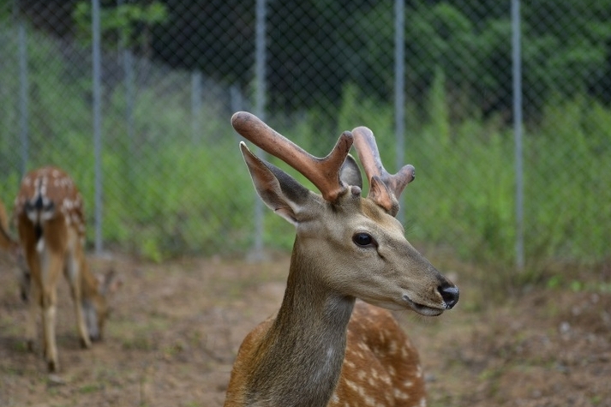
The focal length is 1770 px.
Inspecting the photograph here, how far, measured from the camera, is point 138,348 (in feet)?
40.7

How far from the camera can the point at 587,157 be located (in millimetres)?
17881

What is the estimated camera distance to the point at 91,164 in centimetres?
1987

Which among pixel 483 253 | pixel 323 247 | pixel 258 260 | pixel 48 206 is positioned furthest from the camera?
pixel 258 260

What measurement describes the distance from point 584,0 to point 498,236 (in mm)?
8051

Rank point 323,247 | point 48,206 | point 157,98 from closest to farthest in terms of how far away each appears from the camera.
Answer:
point 323,247, point 48,206, point 157,98

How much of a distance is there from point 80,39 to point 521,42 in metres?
6.80

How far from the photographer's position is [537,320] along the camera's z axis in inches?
529

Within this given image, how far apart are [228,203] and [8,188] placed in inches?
117

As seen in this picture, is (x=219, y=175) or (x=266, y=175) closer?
(x=266, y=175)

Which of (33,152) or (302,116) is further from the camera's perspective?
(302,116)

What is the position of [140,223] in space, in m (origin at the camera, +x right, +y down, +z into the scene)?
(-1.81, 0.22, 19.61)

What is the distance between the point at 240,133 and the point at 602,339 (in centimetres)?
681

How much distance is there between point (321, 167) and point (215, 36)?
66.7ft

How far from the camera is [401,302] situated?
5.41 metres

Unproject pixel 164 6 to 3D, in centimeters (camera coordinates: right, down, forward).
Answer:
(-160, -222, 2006)

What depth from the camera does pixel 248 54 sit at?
26.7 metres

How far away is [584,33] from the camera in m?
23.2

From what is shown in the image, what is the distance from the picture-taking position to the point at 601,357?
11.4 metres

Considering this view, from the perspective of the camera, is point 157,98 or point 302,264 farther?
point 157,98

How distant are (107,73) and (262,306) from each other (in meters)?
8.63

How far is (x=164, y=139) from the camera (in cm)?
2136

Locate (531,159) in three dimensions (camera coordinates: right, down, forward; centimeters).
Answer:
(232, -45, 1815)
